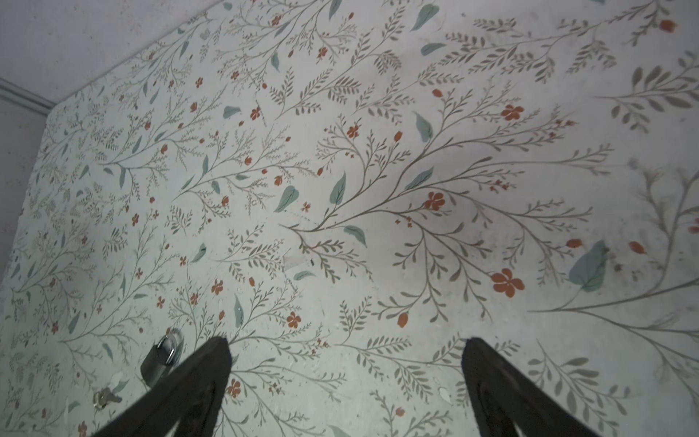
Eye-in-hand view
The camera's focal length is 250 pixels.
* **the spot at pixel x=230, y=52 compared to the spot at pixel x=585, y=154, nearer:** The spot at pixel x=585, y=154
* **depth reading for the spot at pixel x=431, y=422:** 0.174 metres
* **distance camera to the spot at pixel x=296, y=290:** 0.236 metres
* **the spot at pixel x=282, y=367 or the spot at pixel x=469, y=233 in front:** The spot at pixel x=469, y=233
